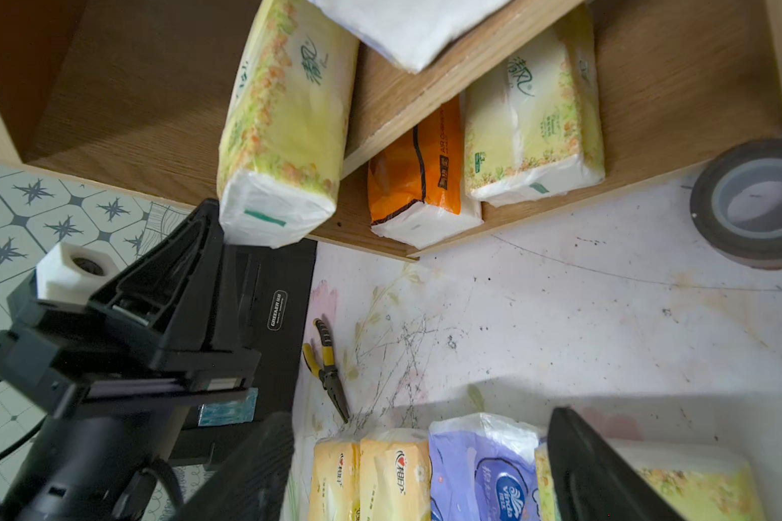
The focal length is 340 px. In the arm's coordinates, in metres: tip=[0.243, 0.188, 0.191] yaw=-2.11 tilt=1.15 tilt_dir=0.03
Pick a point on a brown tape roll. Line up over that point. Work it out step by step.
Brown tape roll: pixel (773, 203)
Where the gripper would land: (651, 412)
Error right in the image ≈ 0.082 m
Error up in the image ≈ 0.097 m
Image right, in the arm's axes = (cos(yaw), sin(yaw)) = (cos(-2.11), sin(-2.11)) = (-0.513, -0.858)
Image up, in the arm's axes = (-sin(yaw), cos(yaw)) = (0.858, -0.513)
Move = error right × image right + error up × image up = 0.082 × (-0.513, -0.858) + 0.097 × (0.858, -0.513) = (0.041, -0.120) m
Target = tip + move = (0.243, 0.188) + (0.041, -0.120) = (0.284, 0.068) m
Length of the move = √(0.041² + (-0.120)²) = 0.127 m
Lined up already (within 0.02 m)? 0.127 ≥ 0.02, so no
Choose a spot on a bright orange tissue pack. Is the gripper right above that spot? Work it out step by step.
Bright orange tissue pack: pixel (418, 175)
Where the gripper would land: (651, 412)
Error right in the image ≈ -0.103 m
Error up in the image ≈ 0.167 m
Image right, in the arm's axes = (cos(yaw), sin(yaw)) = (cos(-2.11), sin(-2.11)) = (-0.513, -0.858)
Image up, in the arm's axes = (-sin(yaw), cos(yaw)) = (0.858, -0.513)
Move = error right × image right + error up × image up = -0.103 × (-0.513, -0.858) + 0.167 × (0.858, -0.513) = (0.196, 0.003) m
Target = tip + move = (0.243, 0.188) + (0.196, 0.003) = (0.439, 0.191) m
Length of the move = √(0.196² + 0.003²) = 0.196 m
Lined up (within 0.02 m)? 0.196 ≥ 0.02, so no
